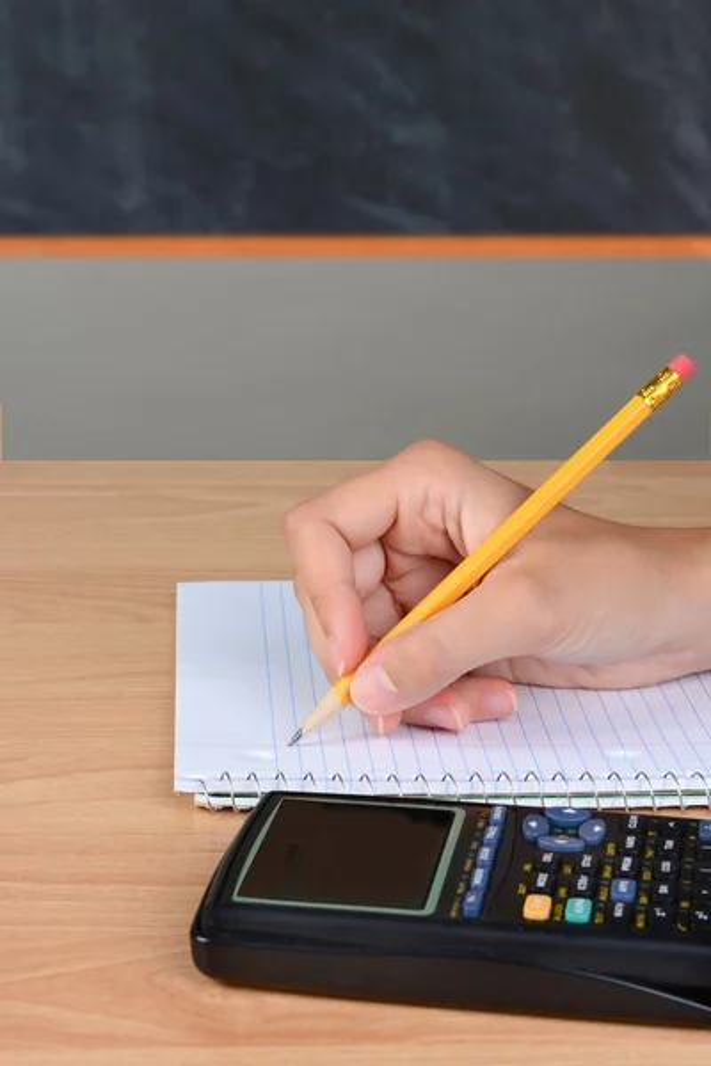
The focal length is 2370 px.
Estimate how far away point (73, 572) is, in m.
0.844
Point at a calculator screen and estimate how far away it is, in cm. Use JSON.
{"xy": [351, 855], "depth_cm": 61.0}
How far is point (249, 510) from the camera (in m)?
0.912
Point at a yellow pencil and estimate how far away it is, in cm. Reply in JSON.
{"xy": [521, 519], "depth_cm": 72.0}
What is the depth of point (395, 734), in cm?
71.5
